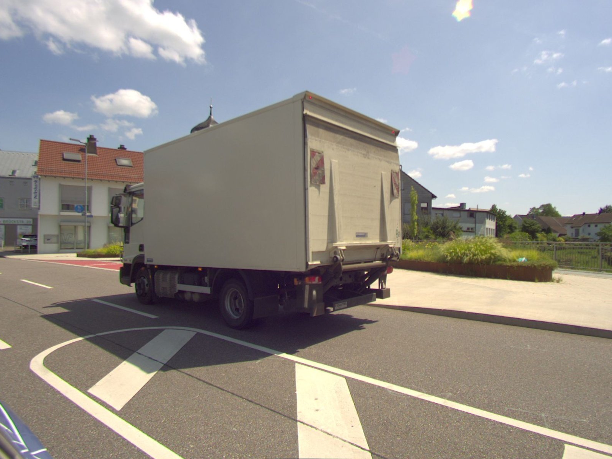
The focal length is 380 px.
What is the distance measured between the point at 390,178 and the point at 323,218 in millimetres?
1020

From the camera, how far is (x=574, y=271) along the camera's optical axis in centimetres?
1738

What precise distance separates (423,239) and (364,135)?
1928 mm

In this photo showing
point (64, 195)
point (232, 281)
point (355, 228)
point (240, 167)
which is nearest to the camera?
point (355, 228)

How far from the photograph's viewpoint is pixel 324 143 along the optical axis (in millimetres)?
4456

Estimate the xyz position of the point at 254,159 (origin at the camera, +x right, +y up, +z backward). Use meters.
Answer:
(-0.71, 0.95, -5.28)

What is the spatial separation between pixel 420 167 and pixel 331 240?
1961mm

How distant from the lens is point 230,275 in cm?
648

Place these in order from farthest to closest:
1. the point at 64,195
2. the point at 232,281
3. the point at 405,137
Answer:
the point at 64,195 > the point at 232,281 > the point at 405,137

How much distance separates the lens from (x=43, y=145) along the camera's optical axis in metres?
33.2

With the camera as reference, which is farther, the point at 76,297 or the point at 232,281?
the point at 76,297

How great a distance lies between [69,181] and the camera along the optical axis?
30.8 m

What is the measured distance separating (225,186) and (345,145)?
221 centimetres

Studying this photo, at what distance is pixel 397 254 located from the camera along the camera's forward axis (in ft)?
15.4

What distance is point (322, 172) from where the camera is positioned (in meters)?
4.46

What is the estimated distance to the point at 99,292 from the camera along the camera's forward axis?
379 inches

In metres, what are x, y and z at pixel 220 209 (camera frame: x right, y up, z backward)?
(-1.30, 0.30, -5.79)

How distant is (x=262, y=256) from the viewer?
16.9ft

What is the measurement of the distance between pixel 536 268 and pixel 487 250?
1.33 metres

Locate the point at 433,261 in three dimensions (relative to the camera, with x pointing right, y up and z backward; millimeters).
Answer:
(1849, -442, -5515)

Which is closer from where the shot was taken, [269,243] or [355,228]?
[355,228]

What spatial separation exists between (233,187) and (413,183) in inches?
100

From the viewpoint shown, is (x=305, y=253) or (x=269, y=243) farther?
(x=269, y=243)
